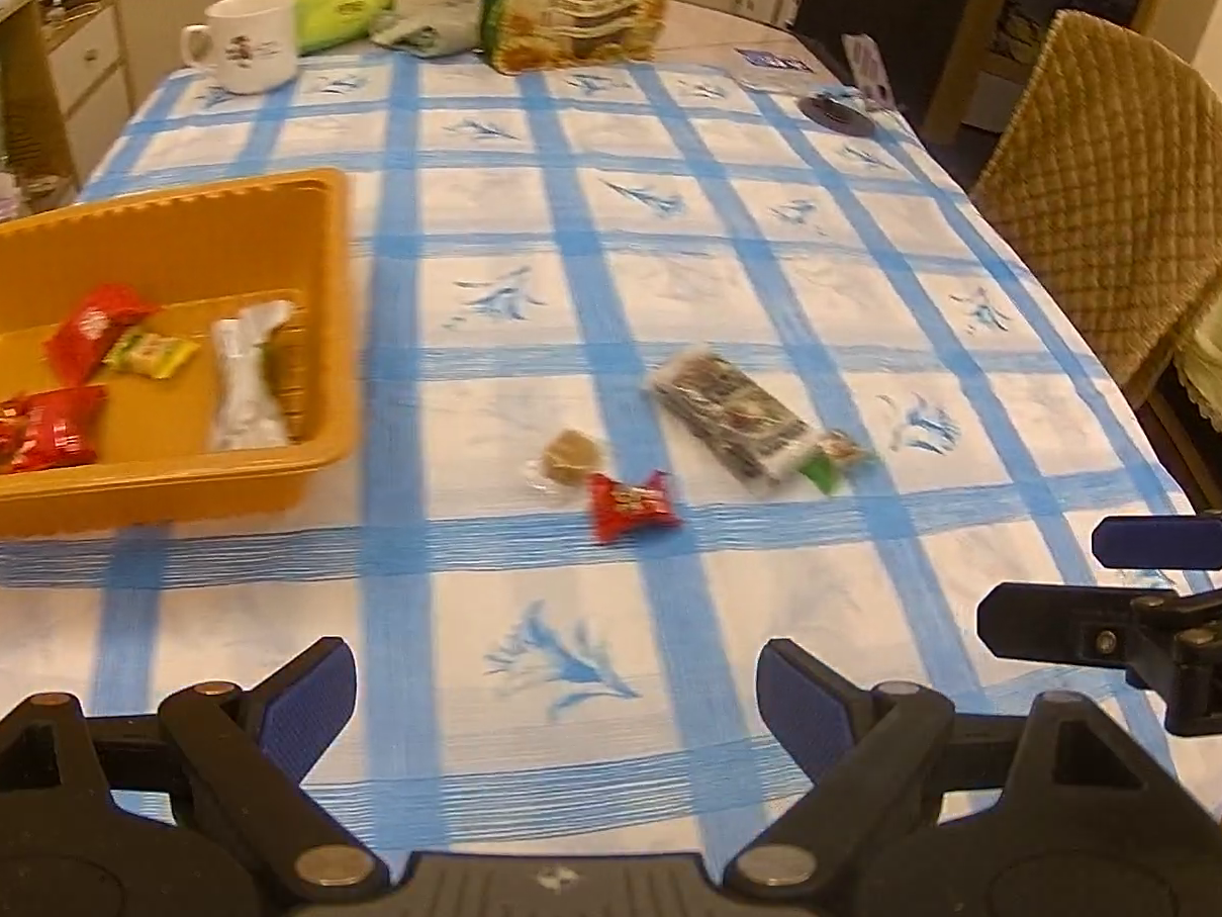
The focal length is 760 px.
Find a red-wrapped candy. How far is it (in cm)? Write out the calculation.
Location: (624, 508)
Edge pixels: (590, 511), (666, 491)
Span in the image = √((666 − 590)² + (511 − 491)²) = 79 px
Actual span ≈ 3.5 cm
Distance = focal length × actual span / span in the image = 760 × 3.5 / 79 = 33.7 cm
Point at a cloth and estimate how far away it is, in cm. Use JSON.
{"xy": [551, 230], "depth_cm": 48.0}
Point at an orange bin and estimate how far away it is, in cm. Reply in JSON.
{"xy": [219, 248], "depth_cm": 38.8}
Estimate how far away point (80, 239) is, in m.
0.359
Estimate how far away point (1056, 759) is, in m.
0.073
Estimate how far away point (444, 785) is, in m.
0.255
